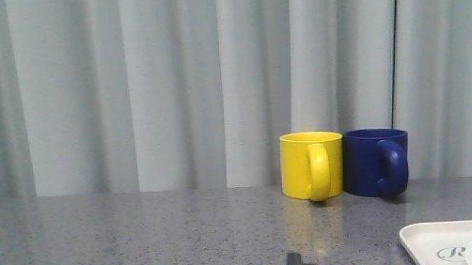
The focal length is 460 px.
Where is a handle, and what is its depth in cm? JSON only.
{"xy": [319, 188], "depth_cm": 57.9}
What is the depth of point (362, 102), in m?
0.687
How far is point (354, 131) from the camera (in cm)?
68.4
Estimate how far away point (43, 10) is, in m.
0.646
